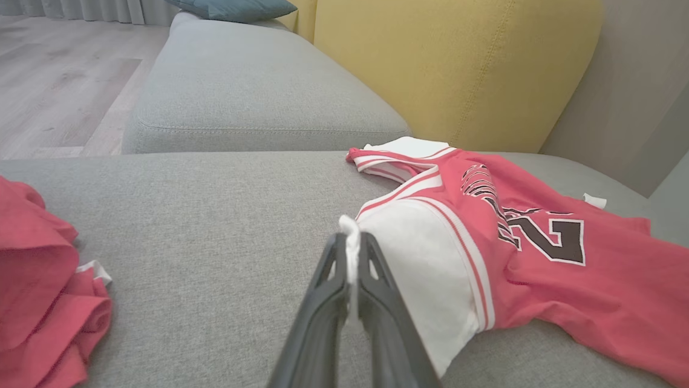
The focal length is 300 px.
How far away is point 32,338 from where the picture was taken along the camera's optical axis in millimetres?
127

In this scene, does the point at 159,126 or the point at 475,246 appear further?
the point at 159,126

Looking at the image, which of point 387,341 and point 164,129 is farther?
point 164,129

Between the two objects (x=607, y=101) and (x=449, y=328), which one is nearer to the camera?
(x=449, y=328)

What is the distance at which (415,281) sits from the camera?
13.2 cm

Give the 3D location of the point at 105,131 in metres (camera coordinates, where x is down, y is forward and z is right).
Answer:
(-0.228, 1.090, -0.872)

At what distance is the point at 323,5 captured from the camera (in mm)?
1304

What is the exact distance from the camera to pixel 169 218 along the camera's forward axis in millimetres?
235

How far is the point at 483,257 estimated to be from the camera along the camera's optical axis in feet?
0.50

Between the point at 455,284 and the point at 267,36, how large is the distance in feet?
4.05

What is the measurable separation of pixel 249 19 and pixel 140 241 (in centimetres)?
151.6

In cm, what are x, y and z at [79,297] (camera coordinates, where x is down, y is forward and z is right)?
(5.4, 14.9, -13.9)

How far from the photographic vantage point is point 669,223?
393mm

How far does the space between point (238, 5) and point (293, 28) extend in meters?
0.37

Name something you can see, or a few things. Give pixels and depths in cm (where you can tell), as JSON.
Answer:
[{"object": "blue pillow", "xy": [227, 0]}, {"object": "yellow backrest", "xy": [447, 59], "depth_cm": 61.4}, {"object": "wooden floor", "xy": [36, 77], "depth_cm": 143.2}]

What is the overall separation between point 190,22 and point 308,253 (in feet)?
4.44

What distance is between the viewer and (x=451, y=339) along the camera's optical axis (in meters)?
0.14

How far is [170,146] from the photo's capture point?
0.48 metres
